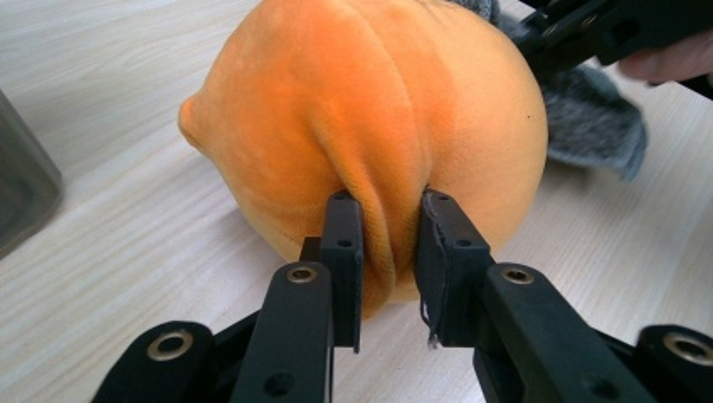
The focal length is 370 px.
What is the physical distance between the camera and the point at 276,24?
0.299 ft

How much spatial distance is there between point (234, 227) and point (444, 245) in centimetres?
13.2

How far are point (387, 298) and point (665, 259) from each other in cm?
19.1

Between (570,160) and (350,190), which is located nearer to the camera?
(350,190)

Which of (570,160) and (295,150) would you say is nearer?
(295,150)

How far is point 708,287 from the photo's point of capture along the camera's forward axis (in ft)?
0.631

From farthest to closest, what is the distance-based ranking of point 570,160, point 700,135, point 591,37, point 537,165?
1. point 700,135
2. point 570,160
3. point 591,37
4. point 537,165

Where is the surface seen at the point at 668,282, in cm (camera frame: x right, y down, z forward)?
(16.6, 4.4, 19.1)

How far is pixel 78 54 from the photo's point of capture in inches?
9.40

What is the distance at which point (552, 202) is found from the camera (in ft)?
0.702

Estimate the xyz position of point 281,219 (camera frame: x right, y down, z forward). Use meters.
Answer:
(-0.021, 0.005, 0.103)

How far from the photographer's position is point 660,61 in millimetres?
141

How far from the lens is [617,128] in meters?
0.172

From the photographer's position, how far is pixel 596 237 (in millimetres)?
203

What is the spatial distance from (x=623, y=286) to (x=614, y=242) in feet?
0.087

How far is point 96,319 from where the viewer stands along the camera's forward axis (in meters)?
0.151

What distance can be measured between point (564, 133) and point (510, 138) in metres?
0.105

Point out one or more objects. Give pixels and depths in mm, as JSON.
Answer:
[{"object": "orange plush toy", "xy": [370, 126], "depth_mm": 84}]
